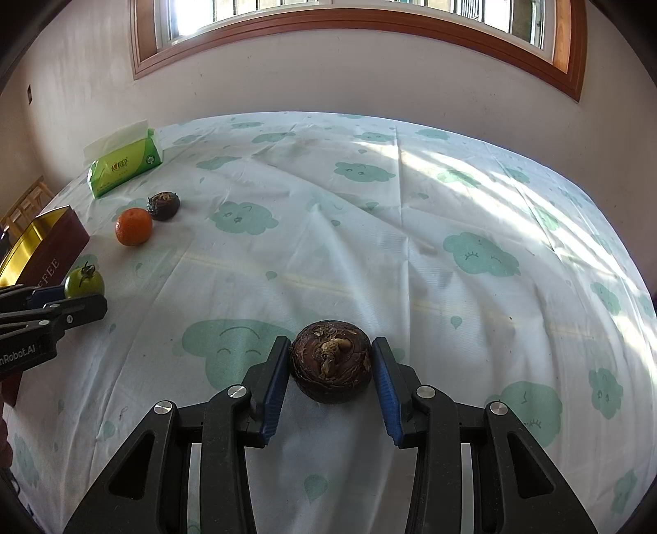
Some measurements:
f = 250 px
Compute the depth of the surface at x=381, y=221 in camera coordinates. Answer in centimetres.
19.2 centimetres

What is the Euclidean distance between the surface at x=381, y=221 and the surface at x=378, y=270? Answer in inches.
2.0 inches

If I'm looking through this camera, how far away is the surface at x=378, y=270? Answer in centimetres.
16.1 centimetres

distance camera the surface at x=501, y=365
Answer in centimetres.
11.7 centimetres

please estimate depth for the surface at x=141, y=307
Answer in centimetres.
14.2 centimetres

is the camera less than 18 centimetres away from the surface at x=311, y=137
no

